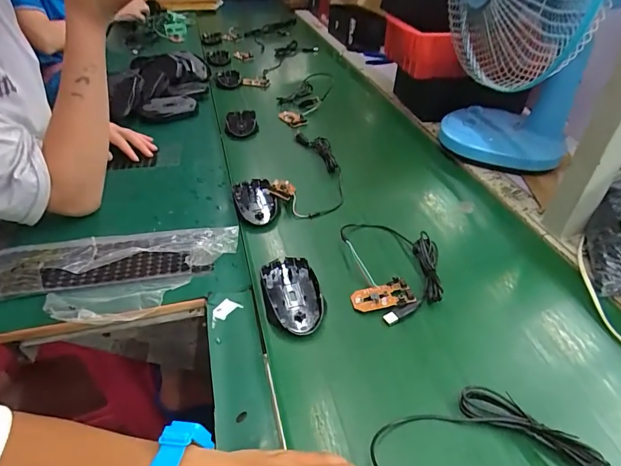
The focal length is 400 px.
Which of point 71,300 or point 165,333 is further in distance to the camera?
point 165,333

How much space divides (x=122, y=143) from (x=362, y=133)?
568 mm

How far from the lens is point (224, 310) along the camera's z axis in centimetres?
44.3

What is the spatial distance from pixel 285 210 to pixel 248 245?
0.095 m

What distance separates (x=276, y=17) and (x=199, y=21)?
12.89 inches

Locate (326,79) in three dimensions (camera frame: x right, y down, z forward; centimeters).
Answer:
(3.7, -35.6, 93.8)

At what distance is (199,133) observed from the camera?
0.774 metres

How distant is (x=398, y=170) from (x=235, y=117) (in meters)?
0.366

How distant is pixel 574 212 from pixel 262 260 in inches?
16.04

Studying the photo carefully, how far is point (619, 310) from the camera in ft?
1.498

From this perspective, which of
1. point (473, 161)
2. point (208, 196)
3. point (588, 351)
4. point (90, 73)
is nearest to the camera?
point (588, 351)

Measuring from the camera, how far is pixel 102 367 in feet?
2.596

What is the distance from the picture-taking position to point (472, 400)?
1.178 feet

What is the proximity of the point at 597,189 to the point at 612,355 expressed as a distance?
206mm

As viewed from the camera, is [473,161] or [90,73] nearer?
[90,73]

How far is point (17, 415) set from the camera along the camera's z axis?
1.099 ft

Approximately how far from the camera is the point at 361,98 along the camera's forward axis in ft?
3.445

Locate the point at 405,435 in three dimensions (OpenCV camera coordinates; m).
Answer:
(0.082, 0.174, 0.346)

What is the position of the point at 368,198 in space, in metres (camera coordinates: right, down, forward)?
(0.102, -0.061, 0.707)

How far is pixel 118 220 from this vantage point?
0.586 m

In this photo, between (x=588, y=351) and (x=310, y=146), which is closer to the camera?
(x=588, y=351)

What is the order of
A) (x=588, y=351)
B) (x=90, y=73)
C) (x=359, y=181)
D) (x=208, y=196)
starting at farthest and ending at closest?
(x=359, y=181) > (x=208, y=196) > (x=90, y=73) > (x=588, y=351)

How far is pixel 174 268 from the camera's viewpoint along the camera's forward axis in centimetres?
48.7
